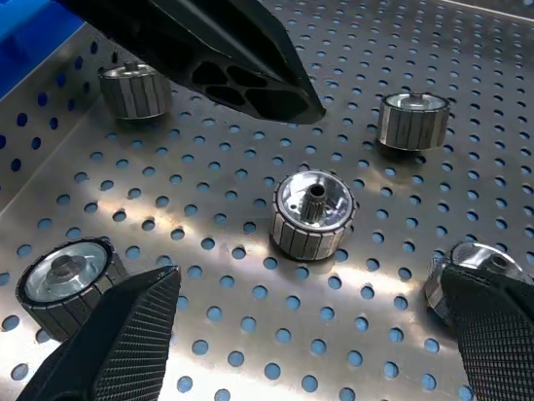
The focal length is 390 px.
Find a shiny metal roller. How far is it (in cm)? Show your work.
Pixel: (412, 117)
Opposite edges: (379, 122), (446, 122)
Apparent size = 446 - 379 = 67 px
Physical size ~ 3.5 cm
Depth = focal length * physical size / apparent size = 390 * 3.5 / 67 = 20.4 cm
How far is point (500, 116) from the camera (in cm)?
26.4
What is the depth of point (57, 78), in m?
0.201
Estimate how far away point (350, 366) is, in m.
0.159
